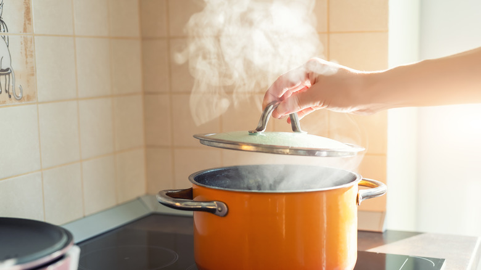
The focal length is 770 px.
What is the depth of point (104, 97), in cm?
132.3
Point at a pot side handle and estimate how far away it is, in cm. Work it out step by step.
Location: (189, 202)
Edge pixels: (157, 195), (227, 211)
Span in pixels = sqrt((227 - 157)^2 + (211 - 195)^2) = 72 px
Physical span ≈ 8.9 cm
Depth = focal length * physical span / span in pixels = 770 * 8.9 / 72 = 95.2 cm
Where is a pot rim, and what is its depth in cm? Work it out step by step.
Location: (256, 191)
Edge pixels: (189, 179), (360, 180)
Span in pixels = sqrt((360 - 189)^2 + (180 - 179)^2) = 171 px
Physical span ≈ 22.0 cm
Depth = focal length * physical span / span in pixels = 770 * 22.0 / 171 = 99.1 cm
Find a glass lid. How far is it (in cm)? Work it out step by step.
Location: (279, 140)
Edge pixels: (193, 135), (364, 148)
Span in pixels = sqrt((364 - 193)^2 + (148 - 135)^2) = 171 px
Physical span ≈ 21.5 cm
Depth = focal length * physical span / span in pixels = 770 * 21.5 / 171 = 96.8 cm
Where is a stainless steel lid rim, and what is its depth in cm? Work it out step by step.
Location: (277, 148)
Edge pixels: (193, 137), (362, 150)
Span in pixels = sqrt((362 - 193)^2 + (150 - 137)^2) = 169 px
Physical span ≈ 21.1 cm
Depth = focal length * physical span / span in pixels = 770 * 21.1 / 169 = 96.1 cm
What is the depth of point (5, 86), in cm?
110.5
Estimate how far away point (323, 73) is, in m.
1.056
